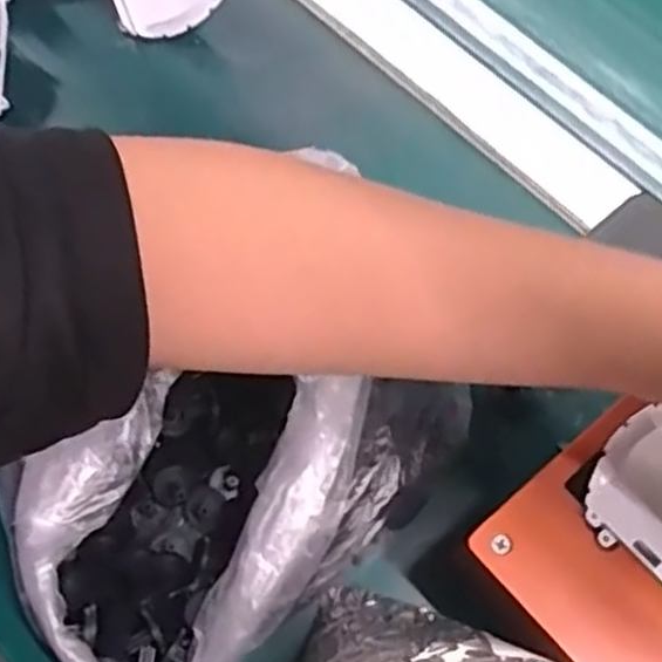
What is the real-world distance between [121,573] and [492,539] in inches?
6.17

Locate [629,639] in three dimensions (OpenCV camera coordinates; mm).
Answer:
(107, 111, 291)

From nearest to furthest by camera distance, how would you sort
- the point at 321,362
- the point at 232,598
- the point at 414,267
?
1. the point at 414,267
2. the point at 321,362
3. the point at 232,598

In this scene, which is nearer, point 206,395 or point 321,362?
point 321,362

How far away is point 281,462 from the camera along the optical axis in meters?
0.326

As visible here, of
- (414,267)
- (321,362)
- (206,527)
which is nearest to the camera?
(414,267)

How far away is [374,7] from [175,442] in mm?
538

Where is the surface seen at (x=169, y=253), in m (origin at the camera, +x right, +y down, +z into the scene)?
(-0.047, -0.021, 0.244)

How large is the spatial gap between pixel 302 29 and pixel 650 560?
334 millimetres

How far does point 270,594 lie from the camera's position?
1.031ft

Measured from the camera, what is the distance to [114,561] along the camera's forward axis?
346 mm

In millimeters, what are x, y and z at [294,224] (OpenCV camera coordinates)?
(-11, -30, 245)

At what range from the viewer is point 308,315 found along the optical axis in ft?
0.823

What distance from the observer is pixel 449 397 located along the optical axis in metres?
0.365

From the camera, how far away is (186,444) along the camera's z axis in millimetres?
369

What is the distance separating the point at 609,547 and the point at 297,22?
32.8 cm

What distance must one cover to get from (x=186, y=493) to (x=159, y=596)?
1.84 inches

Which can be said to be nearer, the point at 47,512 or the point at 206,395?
the point at 47,512

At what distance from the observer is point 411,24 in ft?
2.604

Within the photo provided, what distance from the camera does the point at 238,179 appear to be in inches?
9.82

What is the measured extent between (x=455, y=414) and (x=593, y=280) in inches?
5.31

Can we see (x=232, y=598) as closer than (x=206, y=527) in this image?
Yes

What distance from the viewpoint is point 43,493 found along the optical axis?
33.3 centimetres
